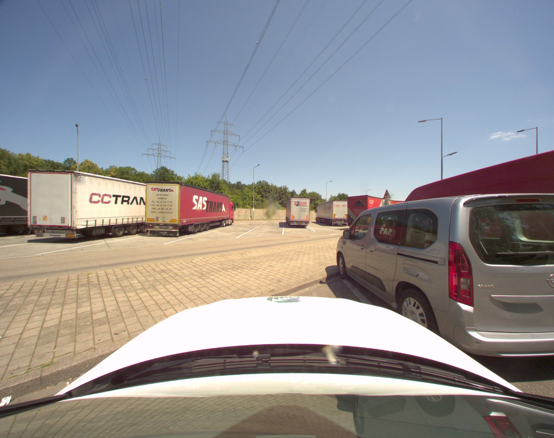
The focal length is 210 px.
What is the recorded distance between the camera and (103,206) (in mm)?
13249

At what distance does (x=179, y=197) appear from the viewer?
14.9 meters

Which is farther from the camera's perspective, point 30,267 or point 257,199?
point 257,199

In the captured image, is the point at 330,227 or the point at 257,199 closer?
the point at 330,227

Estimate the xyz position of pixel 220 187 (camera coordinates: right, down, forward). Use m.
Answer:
(-13.18, -6.51, 45.09)

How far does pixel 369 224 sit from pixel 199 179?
46.6 m

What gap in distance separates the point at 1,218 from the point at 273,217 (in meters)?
43.4

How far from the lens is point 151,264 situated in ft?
19.8

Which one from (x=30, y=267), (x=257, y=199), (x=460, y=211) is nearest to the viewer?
(x=460, y=211)

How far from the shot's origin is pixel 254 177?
48081mm

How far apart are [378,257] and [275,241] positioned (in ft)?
31.7

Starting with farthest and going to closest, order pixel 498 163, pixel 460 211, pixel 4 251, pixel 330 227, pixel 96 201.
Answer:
pixel 330 227 → pixel 96 201 → pixel 4 251 → pixel 498 163 → pixel 460 211

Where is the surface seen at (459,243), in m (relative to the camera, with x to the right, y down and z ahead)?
(1.76, 0.25, 2.05)

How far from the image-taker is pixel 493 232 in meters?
2.08

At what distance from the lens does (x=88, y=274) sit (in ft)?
16.6

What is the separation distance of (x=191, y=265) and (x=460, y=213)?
608cm

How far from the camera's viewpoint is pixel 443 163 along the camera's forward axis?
22.7 m

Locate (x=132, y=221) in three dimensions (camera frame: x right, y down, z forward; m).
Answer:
(-11.34, 0.26, 15.88)

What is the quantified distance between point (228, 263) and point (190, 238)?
9.94m

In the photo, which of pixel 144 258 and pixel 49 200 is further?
pixel 49 200

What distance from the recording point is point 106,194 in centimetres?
1342

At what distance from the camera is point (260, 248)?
919cm

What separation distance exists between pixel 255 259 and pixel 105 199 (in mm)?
12633
